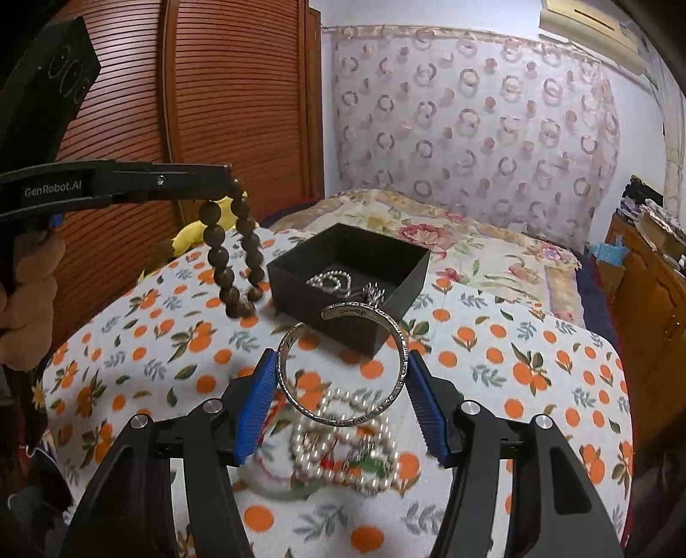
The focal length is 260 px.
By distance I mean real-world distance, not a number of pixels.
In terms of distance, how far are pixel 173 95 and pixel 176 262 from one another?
25.44 inches

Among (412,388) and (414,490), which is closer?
(412,388)

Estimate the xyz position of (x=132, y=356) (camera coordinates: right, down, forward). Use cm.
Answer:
(-23.8, 7.7, 22.4)

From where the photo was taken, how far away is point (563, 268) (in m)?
0.865

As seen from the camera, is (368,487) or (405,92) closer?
(368,487)

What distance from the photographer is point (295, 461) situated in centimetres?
16.0

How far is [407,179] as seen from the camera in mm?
1959

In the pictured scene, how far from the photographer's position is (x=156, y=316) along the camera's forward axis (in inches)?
11.00

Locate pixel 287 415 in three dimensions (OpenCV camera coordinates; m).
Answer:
(-0.043, 0.100, 0.191)

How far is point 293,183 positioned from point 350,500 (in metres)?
1.309

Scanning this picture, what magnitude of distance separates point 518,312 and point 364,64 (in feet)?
7.286

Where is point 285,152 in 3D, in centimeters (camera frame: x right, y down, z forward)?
(-26.3, -64.7, 110.9)

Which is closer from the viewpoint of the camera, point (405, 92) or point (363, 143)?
point (405, 92)

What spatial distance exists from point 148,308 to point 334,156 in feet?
7.316

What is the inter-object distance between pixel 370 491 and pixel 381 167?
7.282 ft

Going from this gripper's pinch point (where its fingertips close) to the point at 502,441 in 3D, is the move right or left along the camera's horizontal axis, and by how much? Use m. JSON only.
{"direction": "right", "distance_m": 0.048}

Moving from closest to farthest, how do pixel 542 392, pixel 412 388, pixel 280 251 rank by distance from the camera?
pixel 412 388
pixel 542 392
pixel 280 251

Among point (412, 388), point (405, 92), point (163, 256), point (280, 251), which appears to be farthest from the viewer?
point (405, 92)

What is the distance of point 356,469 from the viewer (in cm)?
15.4

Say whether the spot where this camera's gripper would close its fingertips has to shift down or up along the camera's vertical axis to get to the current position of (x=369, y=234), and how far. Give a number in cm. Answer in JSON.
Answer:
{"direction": "up", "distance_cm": 10.4}

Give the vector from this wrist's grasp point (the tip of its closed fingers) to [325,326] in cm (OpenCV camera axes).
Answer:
(-1.7, -0.1, 12.5)

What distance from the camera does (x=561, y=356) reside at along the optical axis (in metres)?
0.216

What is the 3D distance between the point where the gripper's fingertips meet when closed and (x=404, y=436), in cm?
9.9

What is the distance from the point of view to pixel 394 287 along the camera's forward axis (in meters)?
0.318

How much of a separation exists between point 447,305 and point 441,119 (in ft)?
6.206

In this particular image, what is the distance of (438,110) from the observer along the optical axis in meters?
1.527

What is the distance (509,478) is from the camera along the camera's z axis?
0.130 meters
